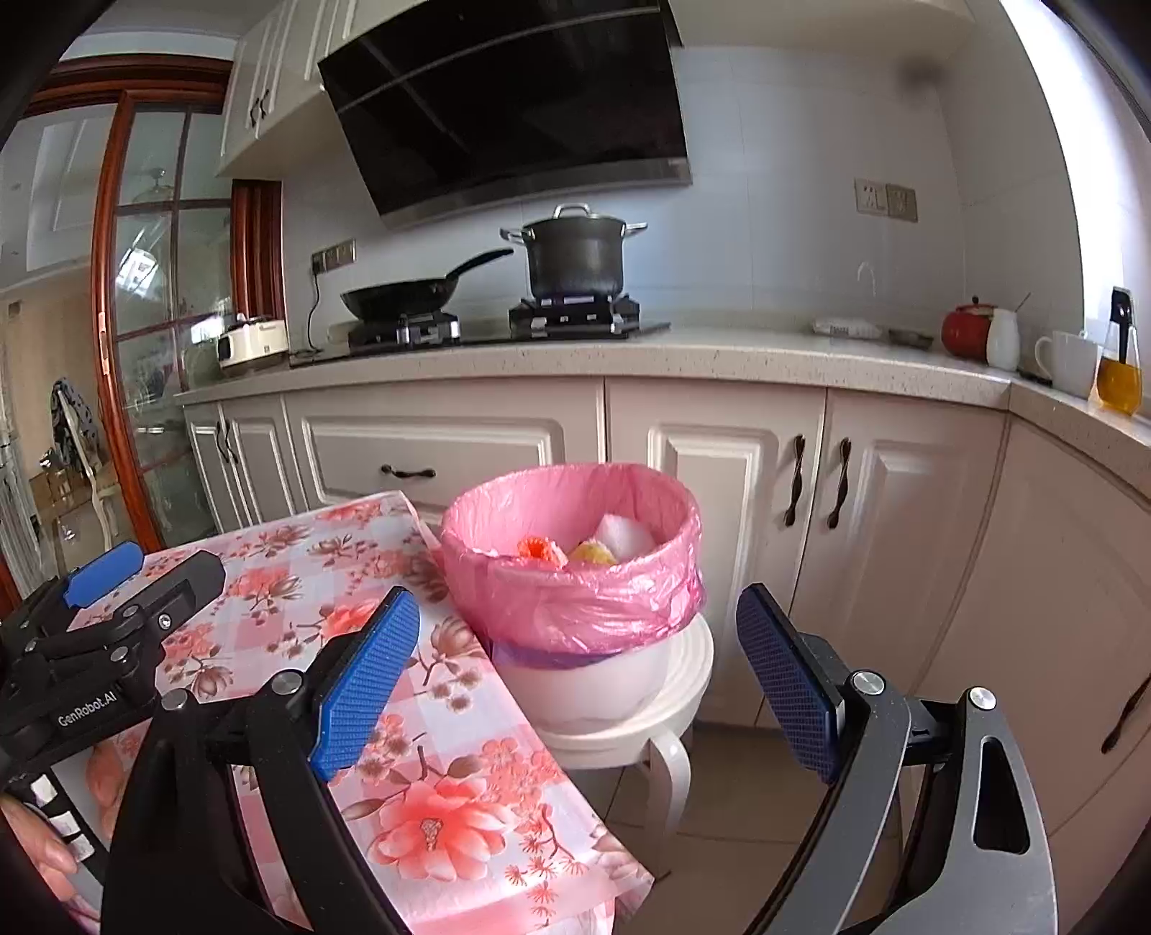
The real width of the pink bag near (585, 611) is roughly 21 cm.
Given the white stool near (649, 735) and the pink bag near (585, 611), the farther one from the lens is the white stool.
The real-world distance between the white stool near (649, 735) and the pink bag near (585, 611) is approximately 22 cm.
